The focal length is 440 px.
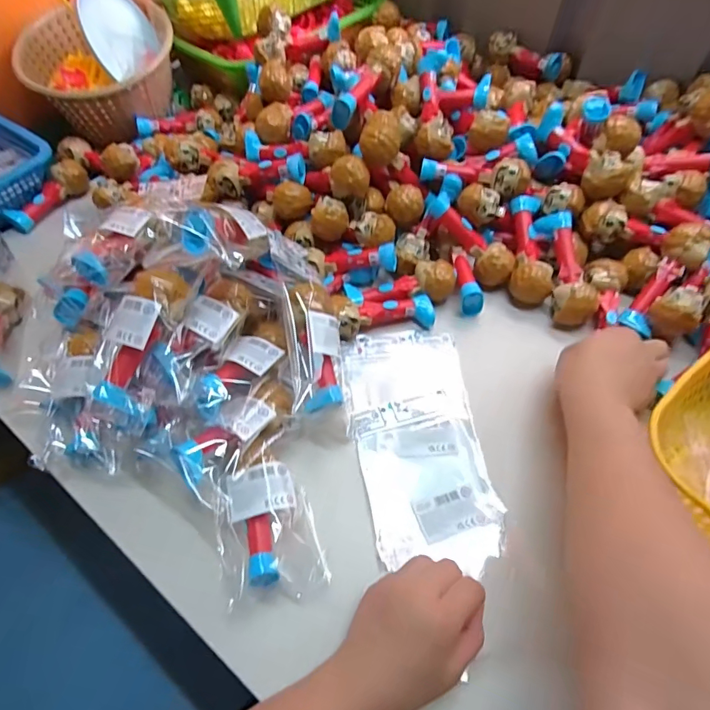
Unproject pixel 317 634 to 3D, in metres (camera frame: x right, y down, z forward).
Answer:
(-0.030, 0.222, 0.335)

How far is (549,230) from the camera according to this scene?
20.87 inches

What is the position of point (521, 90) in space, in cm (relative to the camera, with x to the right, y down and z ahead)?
(21.5, -34.3, 62.7)

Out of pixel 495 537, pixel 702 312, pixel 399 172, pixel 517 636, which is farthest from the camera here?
pixel 399 172

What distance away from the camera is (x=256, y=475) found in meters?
0.363

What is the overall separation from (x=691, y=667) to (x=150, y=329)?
391 millimetres

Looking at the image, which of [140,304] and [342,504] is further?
[342,504]

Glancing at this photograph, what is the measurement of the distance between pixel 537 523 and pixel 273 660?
9.53 inches

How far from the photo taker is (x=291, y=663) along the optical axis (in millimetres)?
322

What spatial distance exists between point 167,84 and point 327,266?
0.444 meters

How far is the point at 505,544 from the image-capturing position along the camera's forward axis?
0.376 metres

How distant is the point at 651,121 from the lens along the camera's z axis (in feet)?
2.121

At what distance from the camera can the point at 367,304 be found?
497 millimetres

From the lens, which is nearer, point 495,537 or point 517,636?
point 517,636

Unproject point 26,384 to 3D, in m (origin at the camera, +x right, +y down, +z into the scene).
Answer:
(-0.347, 0.032, 0.447)

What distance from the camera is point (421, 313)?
504 mm

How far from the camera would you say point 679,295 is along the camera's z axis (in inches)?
18.49

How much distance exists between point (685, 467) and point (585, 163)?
0.346 metres

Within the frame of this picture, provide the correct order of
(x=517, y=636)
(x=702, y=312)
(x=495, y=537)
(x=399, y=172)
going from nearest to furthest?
(x=517, y=636) < (x=495, y=537) < (x=702, y=312) < (x=399, y=172)

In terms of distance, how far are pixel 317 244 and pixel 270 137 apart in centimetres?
16.2

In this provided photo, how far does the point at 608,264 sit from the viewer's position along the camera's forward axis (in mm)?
519

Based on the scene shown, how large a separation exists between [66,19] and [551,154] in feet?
2.503

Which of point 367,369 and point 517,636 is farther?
point 367,369
